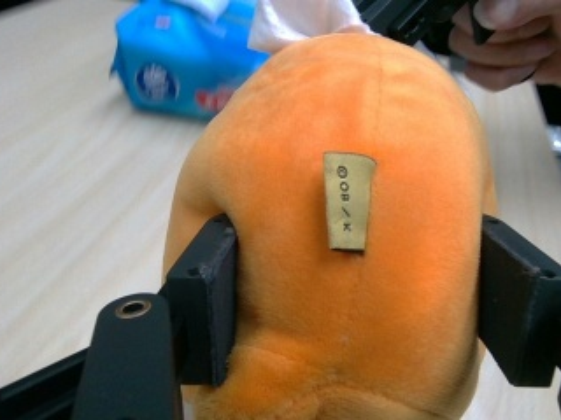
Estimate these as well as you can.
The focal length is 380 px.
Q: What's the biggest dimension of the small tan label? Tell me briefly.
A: 19 millimetres or so.
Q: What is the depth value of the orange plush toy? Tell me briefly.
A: About 74 millimetres.
